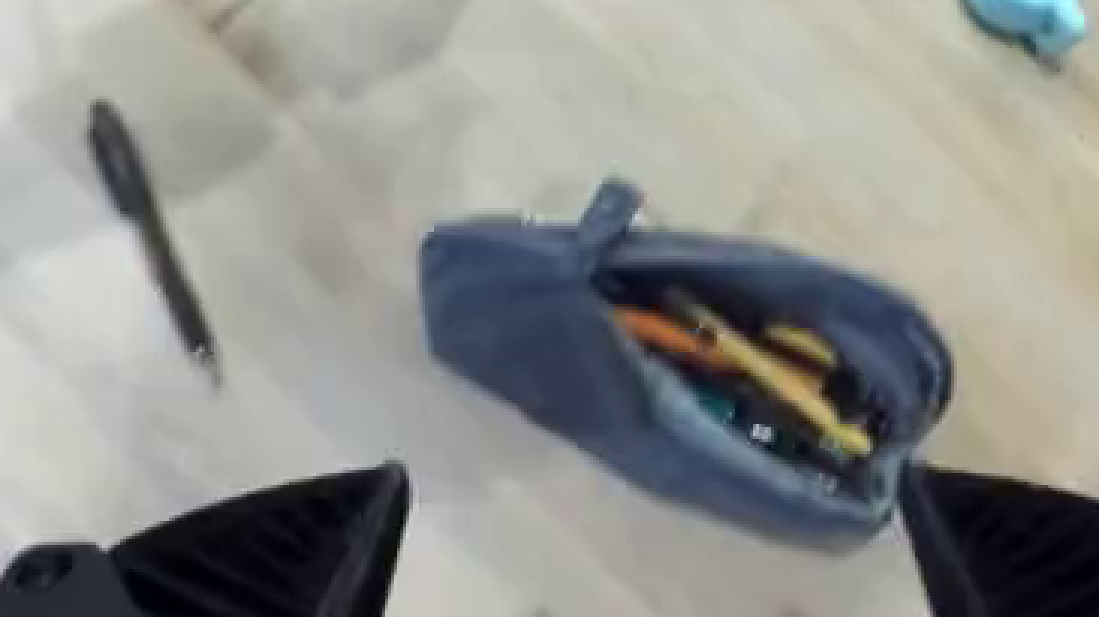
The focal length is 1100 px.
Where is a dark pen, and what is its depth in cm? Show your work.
Position in the image: (155, 239)
Endpoints: (95, 104), (198, 361)
Size in the image = √((198 - 95)² + (361 - 104)²) = 277 px
Real size ≈ 13.0 cm
Distance from the camera = focal length · real size / size in the image = 1100 · 13.0 / 277 = 51.6 cm
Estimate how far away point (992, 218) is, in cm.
55.1
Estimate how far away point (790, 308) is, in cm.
48.8
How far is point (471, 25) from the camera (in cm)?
54.3
